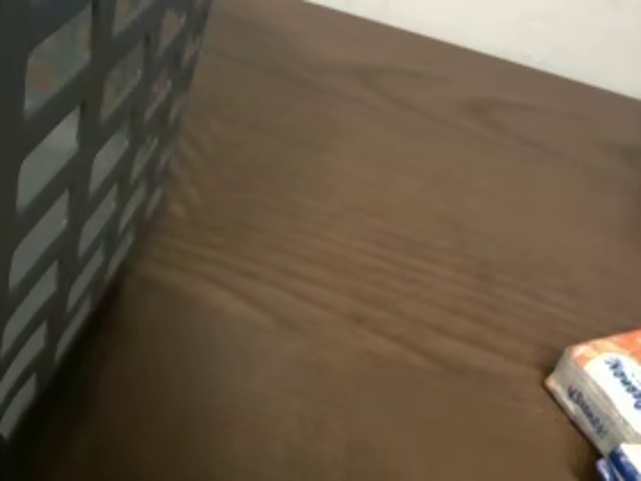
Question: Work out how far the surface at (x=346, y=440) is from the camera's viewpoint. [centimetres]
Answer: 28.8 centimetres

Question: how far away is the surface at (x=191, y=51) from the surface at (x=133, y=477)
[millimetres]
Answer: 146 millimetres

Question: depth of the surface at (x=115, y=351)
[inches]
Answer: 11.7 inches

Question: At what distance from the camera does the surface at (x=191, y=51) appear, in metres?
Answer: 0.252 metres

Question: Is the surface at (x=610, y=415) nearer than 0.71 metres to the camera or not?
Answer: yes

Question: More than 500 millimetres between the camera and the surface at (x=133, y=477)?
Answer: no

